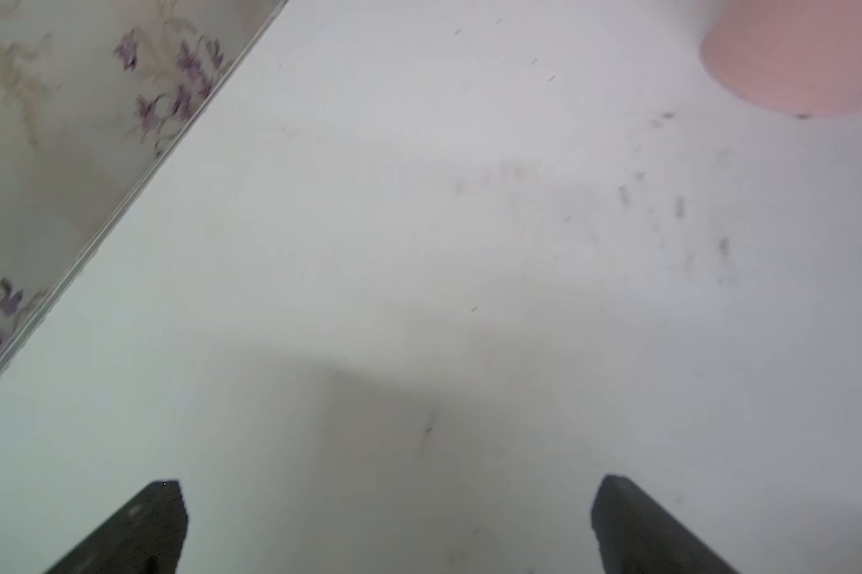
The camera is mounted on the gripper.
How far does the pink pen cup at (847, 9) sit to either side of the jaws?
1) 20.9 centimeters left 2) 20.9 centimeters right
2) 20.9 centimeters right
i need the depth for the pink pen cup at (847, 9)
1) 167.3 centimeters 2) 81.9 centimeters 3) 40.1 centimeters 4) 19.6 centimeters
4) 19.6 centimeters
